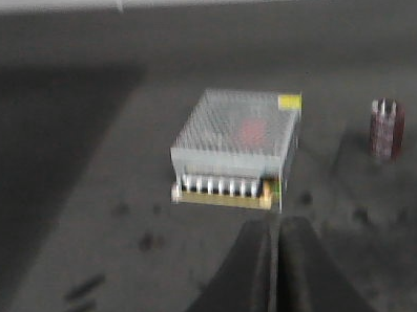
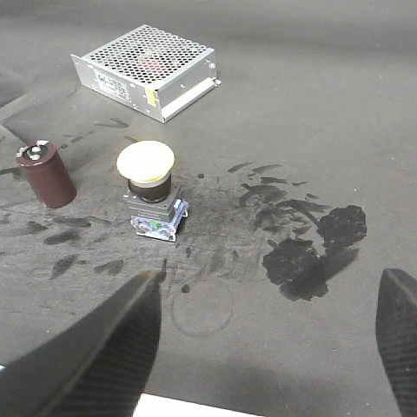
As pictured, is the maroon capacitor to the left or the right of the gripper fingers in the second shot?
Left

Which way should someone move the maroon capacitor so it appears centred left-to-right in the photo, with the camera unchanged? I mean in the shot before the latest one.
Left

